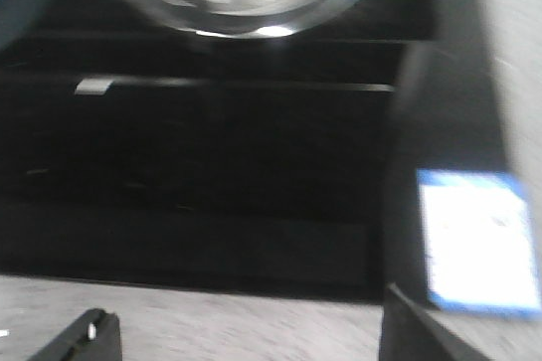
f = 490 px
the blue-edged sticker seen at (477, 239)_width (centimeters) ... 5.5
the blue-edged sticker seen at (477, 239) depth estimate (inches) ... 9.3
